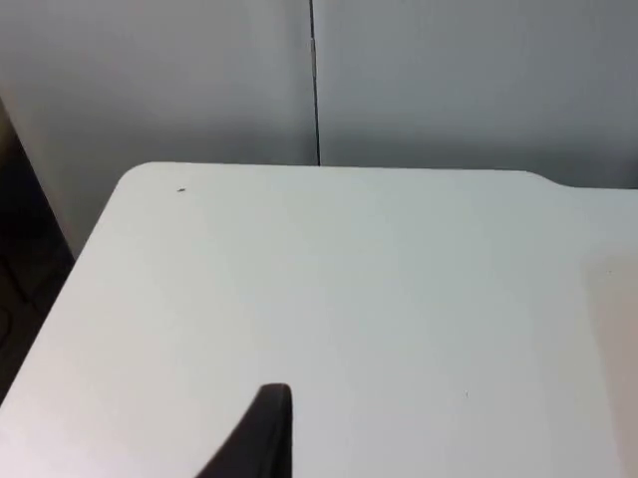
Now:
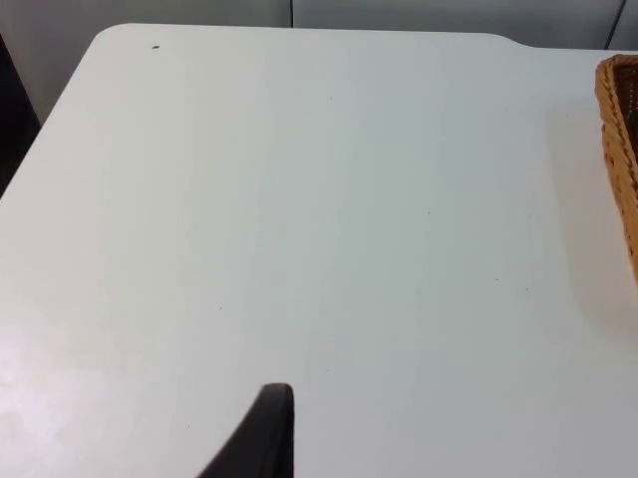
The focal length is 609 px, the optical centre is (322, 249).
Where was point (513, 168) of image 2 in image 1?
[558, 338]
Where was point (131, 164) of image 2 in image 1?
[150, 334]
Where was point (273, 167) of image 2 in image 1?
[298, 336]
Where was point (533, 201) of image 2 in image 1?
[583, 382]
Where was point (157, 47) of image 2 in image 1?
[182, 190]
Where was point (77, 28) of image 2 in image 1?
[105, 162]
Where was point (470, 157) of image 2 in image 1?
[509, 324]
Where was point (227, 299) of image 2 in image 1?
out of view
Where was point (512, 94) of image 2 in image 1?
[552, 244]
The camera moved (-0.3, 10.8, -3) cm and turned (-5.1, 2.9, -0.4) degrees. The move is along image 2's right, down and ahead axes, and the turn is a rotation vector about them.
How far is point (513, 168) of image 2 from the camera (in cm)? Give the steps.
In image 1: (558, 338)
Lens distortion: small
Without the rotation = (558, 338) rotated by (5.1, -2.9, 0.4) degrees = (521, 284)
Shift in y = 284 − 168 = 116 px
Pixels from centre = 284 − 249 = 35 px
Depth = (focal length × move down − pixels from centre × move ahead) / shift = (609 × 10.8 − 35 × (-3)) / 116 = (6577.2 − (-105)) / 116 = 6682.2 / 116 = 57.6 cm
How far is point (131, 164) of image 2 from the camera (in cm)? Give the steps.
In image 1: (150, 334)
Lens distortion: small
Without the rotation = (150, 334) rotated by (5.1, -2.9, 0.4) degrees = (117, 279)
Shift in y = 279 − 164 = 115 px
Pixels from centre = 279 − 249 = 30 px
Depth = (focal length × move down − pixels from centre × move ahead) / shift = (609 × 10.8 − 30 × (-3)) / 115 = (6577.2 − (-90)) / 115 = 6667.2 / 115 = 58.0 cm
